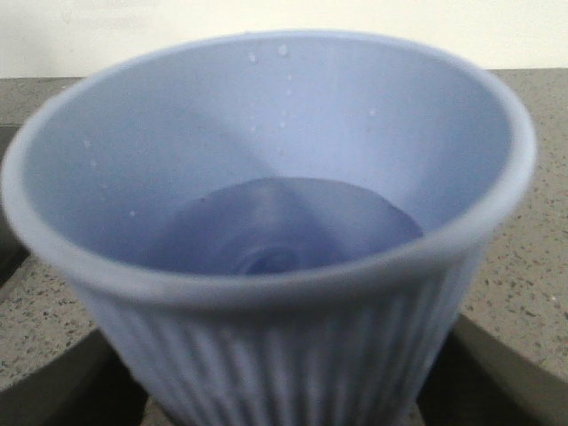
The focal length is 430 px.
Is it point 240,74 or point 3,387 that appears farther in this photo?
point 3,387

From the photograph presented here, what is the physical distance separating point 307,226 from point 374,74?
4.3 cm

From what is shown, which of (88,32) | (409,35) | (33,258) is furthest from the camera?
(88,32)

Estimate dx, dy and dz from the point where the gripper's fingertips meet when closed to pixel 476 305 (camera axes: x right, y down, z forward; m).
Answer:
(0.073, 0.008, 0.053)

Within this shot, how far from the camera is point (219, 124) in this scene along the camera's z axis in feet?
0.348

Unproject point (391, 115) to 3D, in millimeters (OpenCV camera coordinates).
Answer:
(22, -19, 94)

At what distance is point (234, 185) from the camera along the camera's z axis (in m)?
0.115

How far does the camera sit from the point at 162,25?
1.175 ft

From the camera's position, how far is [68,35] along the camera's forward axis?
1.231ft

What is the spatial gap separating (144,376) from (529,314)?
14.9cm

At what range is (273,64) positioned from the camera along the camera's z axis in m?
0.100

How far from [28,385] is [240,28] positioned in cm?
32.5

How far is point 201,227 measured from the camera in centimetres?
11.2

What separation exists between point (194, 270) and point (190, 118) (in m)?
0.038

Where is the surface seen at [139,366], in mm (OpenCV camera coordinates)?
(-23, 25, 67)

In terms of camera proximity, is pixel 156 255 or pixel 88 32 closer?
pixel 156 255

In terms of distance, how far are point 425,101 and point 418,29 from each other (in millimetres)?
277

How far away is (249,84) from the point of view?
0.103m

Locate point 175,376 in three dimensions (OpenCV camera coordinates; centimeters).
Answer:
(-1.6, 2.5, 6.3)

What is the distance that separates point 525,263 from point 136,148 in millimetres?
166

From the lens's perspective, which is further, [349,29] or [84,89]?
[349,29]

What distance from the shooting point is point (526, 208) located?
0.214 meters

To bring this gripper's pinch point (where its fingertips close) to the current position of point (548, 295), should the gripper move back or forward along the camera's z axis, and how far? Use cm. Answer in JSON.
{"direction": "forward", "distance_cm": 5.4}

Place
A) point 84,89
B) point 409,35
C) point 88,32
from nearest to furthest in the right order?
1. point 84,89
2. point 409,35
3. point 88,32

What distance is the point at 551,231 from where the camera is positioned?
0.656ft

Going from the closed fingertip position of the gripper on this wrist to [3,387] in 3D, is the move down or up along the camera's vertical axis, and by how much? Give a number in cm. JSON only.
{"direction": "down", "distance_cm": 3.4}

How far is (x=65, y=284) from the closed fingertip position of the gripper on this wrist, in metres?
0.128
